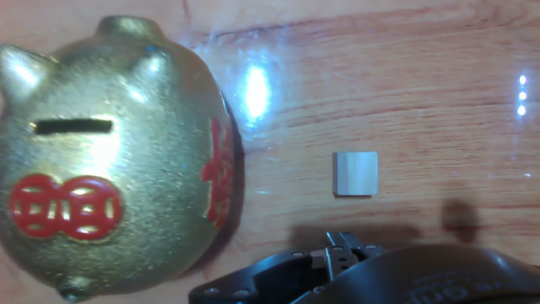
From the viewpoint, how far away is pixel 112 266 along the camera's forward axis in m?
0.180

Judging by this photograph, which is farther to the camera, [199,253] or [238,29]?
[238,29]

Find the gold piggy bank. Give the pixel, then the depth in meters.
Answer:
(110,152), 0.174 meters

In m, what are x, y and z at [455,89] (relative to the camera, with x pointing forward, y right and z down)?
(0.294, 0.138, -0.049)

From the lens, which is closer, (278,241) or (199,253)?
(199,253)

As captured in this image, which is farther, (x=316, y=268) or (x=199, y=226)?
(x=199, y=226)

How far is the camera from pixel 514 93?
294 millimetres

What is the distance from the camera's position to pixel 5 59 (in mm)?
181

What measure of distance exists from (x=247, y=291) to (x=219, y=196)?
109 millimetres

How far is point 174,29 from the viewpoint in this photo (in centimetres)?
29.4

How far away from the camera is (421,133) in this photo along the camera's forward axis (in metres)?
0.293

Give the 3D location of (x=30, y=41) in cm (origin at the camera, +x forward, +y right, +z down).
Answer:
(29.3, -18.8, -8.6)

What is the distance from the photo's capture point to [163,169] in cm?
18.1

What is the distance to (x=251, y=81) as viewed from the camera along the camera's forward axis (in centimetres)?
29.4

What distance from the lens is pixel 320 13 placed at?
0.966ft

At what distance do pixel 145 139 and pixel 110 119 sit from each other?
1.8cm

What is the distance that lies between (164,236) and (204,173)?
1.44 inches

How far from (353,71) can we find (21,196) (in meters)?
0.228
